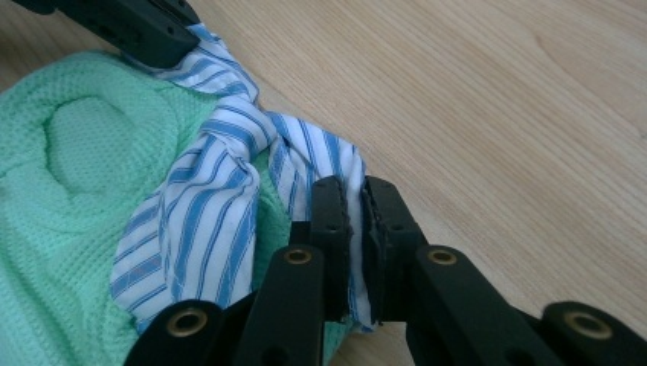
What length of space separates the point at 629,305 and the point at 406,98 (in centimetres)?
10.1

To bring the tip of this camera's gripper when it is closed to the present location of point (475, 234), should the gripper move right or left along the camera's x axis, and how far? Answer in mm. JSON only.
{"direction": "right", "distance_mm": 44}

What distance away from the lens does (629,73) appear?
5.22 inches

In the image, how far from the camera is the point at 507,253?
11.2cm

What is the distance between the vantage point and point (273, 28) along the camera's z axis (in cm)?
15.0

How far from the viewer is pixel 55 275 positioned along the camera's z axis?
95mm

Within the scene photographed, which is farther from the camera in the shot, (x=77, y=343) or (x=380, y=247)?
(x=77, y=343)

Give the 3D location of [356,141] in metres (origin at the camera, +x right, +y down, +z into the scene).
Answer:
(0.013, -0.017, 0.129)

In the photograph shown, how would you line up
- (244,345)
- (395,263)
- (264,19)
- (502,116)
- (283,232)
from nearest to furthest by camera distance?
(244,345) < (395,263) < (283,232) < (502,116) < (264,19)

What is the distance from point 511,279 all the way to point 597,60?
0.10 meters

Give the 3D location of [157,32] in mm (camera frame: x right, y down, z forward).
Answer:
(-59, -55, 119)

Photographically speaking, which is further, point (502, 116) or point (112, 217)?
point (502, 116)

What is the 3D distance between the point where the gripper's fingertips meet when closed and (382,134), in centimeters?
3.5

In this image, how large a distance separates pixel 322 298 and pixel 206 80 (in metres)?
0.09

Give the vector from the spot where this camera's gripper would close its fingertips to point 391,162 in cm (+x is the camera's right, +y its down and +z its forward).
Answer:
(1.7, -1.6, 1.3)

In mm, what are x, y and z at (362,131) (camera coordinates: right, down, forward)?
(16, -20, 130)

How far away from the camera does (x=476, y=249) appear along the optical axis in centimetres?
11.3

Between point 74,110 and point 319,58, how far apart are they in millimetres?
96

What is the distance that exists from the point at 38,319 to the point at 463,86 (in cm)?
16.8

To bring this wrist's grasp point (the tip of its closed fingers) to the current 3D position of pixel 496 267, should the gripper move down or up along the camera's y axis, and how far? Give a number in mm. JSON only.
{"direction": "down", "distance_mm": 20}

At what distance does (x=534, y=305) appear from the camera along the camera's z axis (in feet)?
0.35

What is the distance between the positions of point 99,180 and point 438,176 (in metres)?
0.12

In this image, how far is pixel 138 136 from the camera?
10.8 centimetres

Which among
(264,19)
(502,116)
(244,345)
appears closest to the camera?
(244,345)

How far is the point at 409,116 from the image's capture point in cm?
13.1

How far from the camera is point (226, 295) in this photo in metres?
0.08
